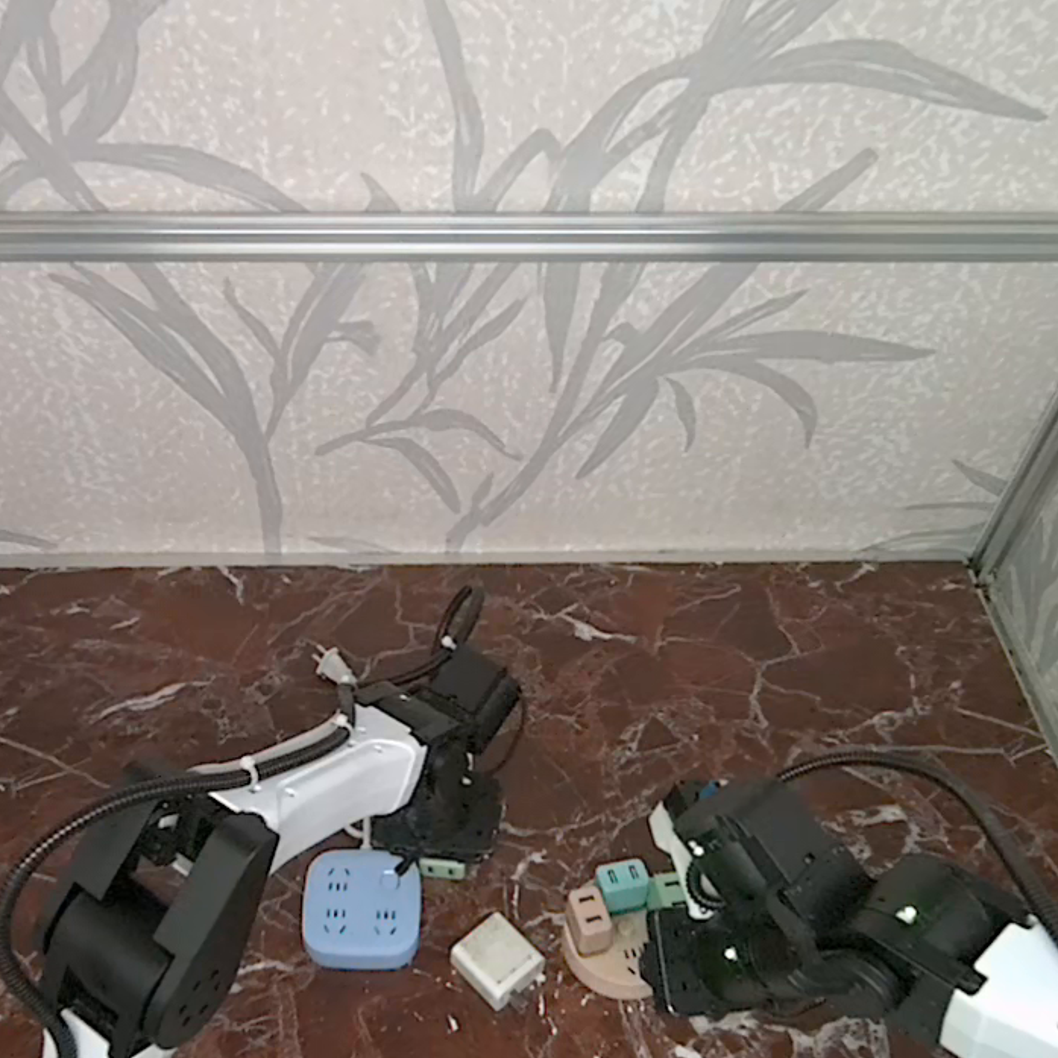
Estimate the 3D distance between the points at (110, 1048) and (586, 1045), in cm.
45.4
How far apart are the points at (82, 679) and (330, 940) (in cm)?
40.8
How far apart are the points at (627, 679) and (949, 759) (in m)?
0.314
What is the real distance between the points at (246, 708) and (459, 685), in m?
0.351
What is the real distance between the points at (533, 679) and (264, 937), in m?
0.379
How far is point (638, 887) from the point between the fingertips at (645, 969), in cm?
12.0
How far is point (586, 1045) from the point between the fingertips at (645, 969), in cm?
14.2
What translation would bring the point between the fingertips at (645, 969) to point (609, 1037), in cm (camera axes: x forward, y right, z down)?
11.3, -0.6, 8.6
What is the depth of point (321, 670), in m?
1.132
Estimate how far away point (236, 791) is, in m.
0.598
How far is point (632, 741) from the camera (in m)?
1.089
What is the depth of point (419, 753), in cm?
72.6
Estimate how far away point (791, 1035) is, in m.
0.903
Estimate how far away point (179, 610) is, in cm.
120.8
